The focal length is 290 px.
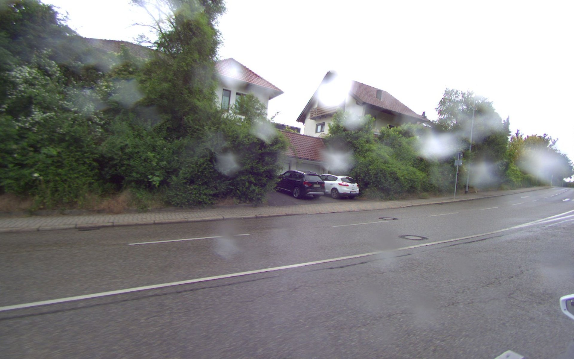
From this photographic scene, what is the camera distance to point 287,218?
1111 centimetres

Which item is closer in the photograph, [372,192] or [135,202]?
[135,202]

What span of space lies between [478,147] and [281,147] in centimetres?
2471

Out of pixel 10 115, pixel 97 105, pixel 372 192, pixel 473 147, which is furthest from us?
pixel 473 147

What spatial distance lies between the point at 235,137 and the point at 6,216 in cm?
796

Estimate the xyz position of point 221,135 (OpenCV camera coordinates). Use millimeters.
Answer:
(-2888, -1887, 12657)

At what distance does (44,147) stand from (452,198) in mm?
23996

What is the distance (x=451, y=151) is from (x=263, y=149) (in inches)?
744

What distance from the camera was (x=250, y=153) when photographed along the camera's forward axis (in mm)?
13194

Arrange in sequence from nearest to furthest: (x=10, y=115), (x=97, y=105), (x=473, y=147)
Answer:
(x=10, y=115) < (x=97, y=105) < (x=473, y=147)

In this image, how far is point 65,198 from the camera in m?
10.2

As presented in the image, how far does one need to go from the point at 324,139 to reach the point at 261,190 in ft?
36.0

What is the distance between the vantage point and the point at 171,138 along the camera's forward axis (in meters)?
13.4

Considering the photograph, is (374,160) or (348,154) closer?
(374,160)

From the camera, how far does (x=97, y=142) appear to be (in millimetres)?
11923

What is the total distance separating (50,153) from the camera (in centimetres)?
989

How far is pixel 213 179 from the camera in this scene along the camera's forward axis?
12856mm

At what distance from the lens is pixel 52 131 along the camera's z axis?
10439 millimetres

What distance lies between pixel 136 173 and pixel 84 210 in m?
2.08

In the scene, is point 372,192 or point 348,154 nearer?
point 372,192

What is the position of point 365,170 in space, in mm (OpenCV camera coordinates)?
(5191, -749, 19980)

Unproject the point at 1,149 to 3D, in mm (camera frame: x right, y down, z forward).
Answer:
(-9234, -980, 9445)

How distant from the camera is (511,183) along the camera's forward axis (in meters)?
44.8
